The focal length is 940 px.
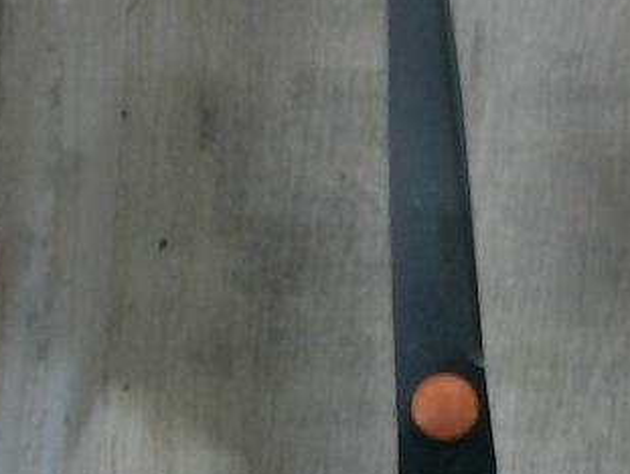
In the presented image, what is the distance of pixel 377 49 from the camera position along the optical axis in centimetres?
17.0

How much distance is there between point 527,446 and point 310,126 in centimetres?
7.2

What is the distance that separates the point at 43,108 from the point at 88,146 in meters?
0.02

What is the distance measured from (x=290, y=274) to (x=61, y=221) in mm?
45

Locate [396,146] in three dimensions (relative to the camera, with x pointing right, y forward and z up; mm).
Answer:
(12, 143, 14)

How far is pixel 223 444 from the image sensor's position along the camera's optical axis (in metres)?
0.17

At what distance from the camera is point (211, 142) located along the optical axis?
172mm

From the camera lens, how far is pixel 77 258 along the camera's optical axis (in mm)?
154

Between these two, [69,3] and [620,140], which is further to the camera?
[620,140]

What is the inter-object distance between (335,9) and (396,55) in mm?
29

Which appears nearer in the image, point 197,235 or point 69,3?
point 69,3

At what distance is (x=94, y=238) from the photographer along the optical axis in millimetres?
160

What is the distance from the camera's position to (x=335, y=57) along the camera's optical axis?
0.560 ft

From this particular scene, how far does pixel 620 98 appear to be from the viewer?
16.9cm

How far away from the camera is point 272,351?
173 millimetres

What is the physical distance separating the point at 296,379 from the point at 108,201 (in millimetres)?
47

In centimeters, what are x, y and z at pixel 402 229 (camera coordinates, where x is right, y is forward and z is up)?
(1.3, 14.1, 0.1)

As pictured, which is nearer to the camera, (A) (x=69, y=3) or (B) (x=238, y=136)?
(A) (x=69, y=3)

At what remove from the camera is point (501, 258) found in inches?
6.70

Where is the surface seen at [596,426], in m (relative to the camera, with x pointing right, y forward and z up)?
(0.053, 0.171, -0.035)

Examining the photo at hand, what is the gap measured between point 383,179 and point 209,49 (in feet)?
0.13
